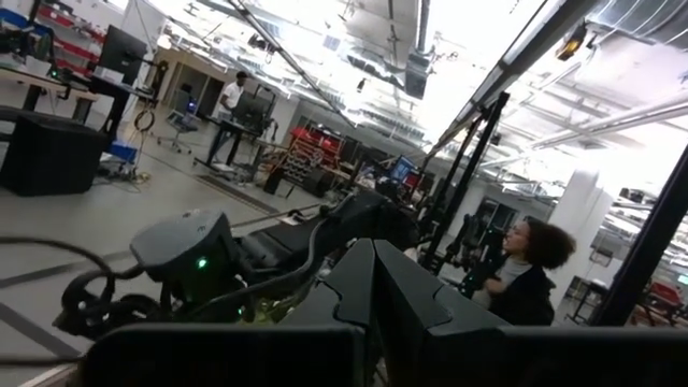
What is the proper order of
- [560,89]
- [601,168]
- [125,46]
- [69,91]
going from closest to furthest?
1. [69,91]
2. [125,46]
3. [560,89]
4. [601,168]

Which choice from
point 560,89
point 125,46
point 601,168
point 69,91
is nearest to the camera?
point 69,91

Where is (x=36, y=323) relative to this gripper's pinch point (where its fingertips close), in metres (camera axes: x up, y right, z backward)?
(-0.566, -1.442, -1.482)

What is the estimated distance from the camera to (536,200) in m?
5.181

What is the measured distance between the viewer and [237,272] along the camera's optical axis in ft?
1.050

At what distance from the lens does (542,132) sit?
15.803 feet

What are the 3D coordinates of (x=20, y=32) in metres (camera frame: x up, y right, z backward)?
(1.287, -2.559, -2.721)

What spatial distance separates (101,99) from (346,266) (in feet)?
14.675

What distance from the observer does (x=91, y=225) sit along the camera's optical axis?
266.0 cm

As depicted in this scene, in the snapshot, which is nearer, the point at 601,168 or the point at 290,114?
the point at 601,168

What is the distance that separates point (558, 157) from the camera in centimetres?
494.5

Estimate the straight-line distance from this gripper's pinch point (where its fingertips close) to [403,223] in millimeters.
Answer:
372

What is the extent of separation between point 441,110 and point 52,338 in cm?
503.2

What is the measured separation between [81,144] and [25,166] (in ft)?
1.379

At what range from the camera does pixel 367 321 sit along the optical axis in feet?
0.201

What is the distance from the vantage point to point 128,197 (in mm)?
3494

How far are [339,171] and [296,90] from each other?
148.9 centimetres

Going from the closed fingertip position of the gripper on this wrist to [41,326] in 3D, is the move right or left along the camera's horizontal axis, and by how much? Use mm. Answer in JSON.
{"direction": "left", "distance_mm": 1411}

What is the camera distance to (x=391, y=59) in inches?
207.39

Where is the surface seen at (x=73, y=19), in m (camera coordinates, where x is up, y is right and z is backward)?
(2.056, -3.177, -4.015)

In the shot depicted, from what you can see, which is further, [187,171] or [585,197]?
[187,171]

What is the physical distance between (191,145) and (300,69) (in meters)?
2.237

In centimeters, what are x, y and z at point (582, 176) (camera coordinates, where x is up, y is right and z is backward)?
(26.1, 315.9, -462.3)

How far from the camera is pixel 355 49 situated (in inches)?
210.06

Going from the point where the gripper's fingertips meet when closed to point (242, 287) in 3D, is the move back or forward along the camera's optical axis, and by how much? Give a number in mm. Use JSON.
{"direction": "forward", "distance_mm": 205}

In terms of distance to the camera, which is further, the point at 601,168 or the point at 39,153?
the point at 601,168

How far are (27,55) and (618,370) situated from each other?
3930mm
